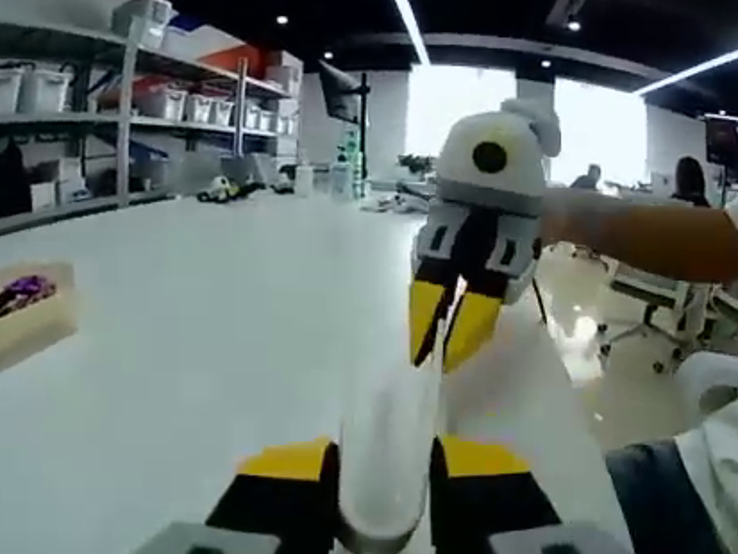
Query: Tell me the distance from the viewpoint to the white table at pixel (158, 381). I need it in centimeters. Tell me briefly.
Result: Looks like 20.1 cm.
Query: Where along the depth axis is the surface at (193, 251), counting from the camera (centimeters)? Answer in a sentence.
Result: It's roughly 52.3 cm from the lens.
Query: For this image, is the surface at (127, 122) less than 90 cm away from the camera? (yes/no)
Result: No
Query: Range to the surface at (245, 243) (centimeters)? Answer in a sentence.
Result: It's roughly 58.1 cm from the lens.
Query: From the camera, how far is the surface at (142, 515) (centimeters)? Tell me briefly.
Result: 10.7 cm.
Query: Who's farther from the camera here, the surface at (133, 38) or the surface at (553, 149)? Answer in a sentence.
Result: The surface at (133, 38) lies farther out.
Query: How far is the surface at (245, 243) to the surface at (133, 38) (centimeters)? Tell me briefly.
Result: About 234.3 cm.
